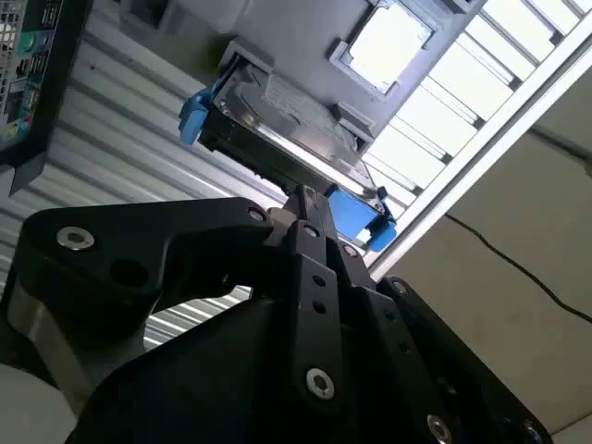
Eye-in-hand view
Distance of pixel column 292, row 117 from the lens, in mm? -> 201 millimetres from the camera.
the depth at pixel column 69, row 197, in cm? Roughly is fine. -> 35 centimetres.
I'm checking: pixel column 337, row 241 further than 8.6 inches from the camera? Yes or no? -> no
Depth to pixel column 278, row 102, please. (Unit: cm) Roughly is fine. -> It's roughly 21 centimetres from the lens.
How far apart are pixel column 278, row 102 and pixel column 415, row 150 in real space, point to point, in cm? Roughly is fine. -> About 17 centimetres.
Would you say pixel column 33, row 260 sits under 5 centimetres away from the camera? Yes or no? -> no
